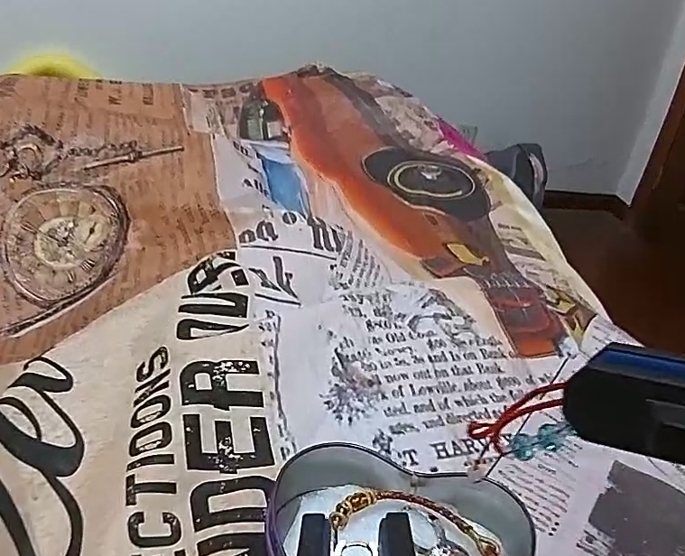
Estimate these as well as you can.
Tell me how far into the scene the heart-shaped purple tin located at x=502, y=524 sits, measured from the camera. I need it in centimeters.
19.1
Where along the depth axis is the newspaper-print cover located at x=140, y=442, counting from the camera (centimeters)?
23.2
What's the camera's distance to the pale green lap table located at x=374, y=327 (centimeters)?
pale green lap table not found
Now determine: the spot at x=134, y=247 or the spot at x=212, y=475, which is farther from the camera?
spot at x=134, y=247
